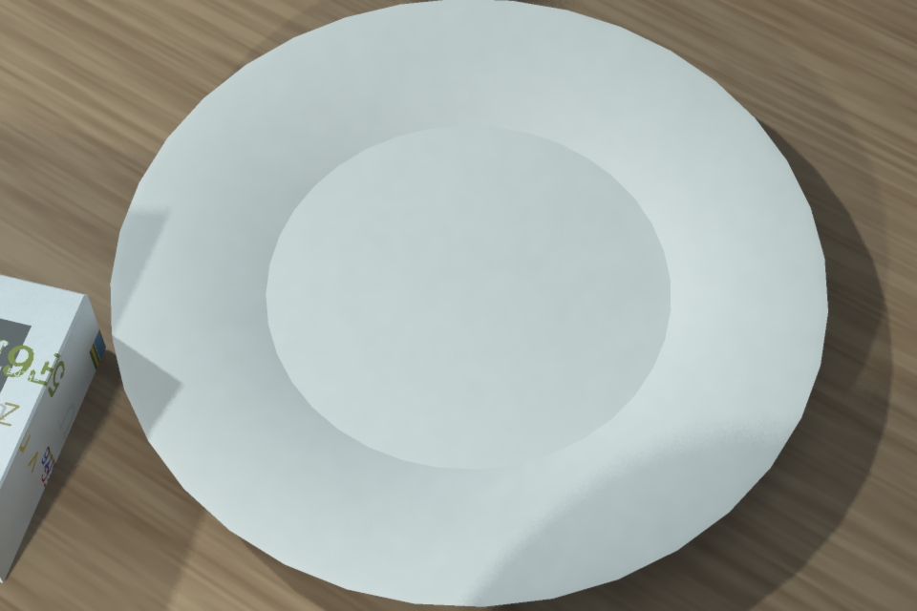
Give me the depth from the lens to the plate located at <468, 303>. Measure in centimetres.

59.5 centimeters

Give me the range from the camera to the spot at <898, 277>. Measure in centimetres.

60.4 centimeters

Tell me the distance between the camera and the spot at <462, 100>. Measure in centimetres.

63.6 centimeters

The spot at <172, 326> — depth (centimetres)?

58.2 centimeters

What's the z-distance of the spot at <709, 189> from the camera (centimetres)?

61.0 centimeters

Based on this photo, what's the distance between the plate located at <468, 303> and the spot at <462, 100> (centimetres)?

8.4 centimeters

